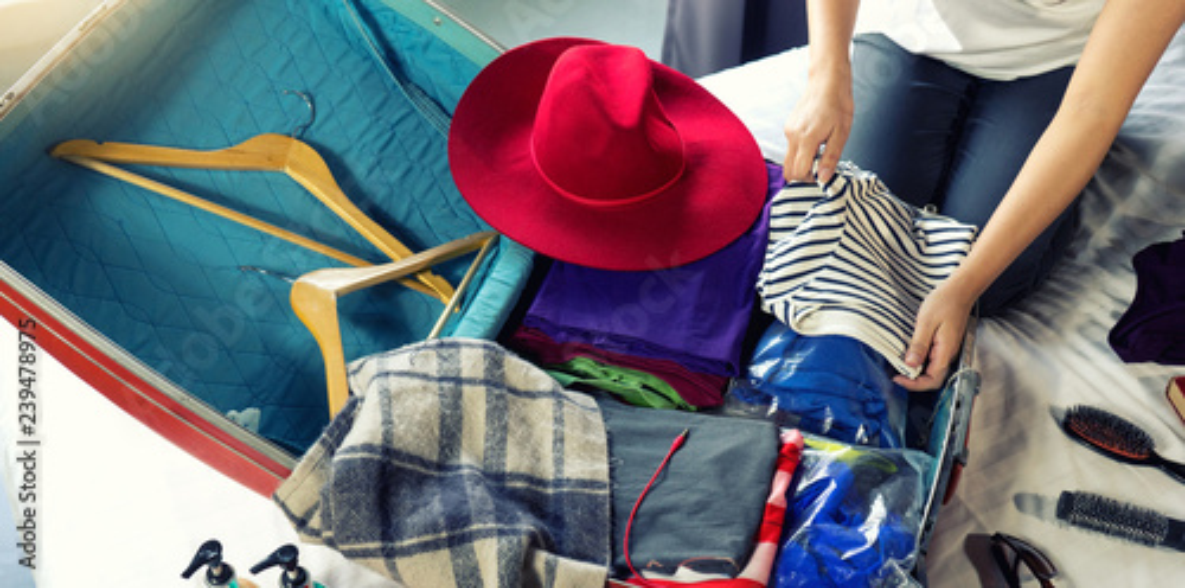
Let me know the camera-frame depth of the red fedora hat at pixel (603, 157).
118.7 cm
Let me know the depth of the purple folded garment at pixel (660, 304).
118.2 cm
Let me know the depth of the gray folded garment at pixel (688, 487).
104.2 cm
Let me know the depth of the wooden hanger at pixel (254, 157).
131.4 cm
